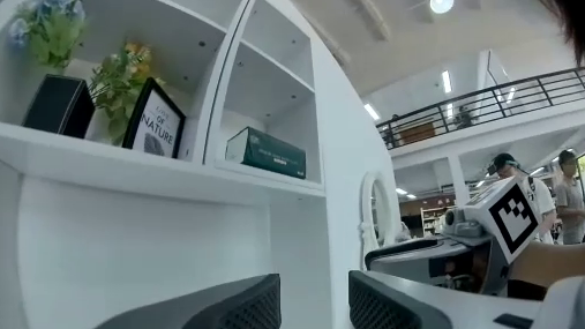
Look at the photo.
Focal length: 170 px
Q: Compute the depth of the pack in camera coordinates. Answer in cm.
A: 31.8
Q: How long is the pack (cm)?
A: 17.3
